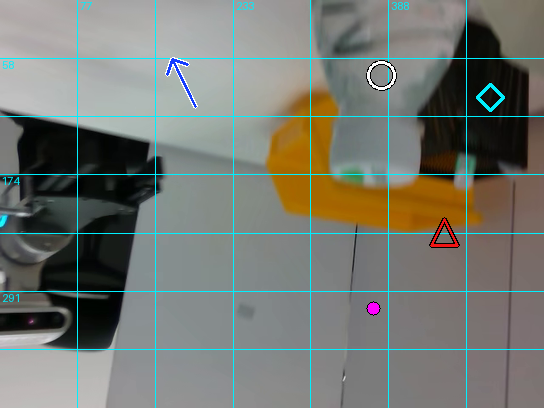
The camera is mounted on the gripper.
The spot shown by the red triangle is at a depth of 28.3 inches.
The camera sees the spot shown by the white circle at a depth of 7.1 inches.
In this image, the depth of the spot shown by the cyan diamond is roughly 15.3 inches.
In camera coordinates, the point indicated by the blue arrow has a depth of 20.7 inches.
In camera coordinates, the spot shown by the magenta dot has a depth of 34.7 inches.
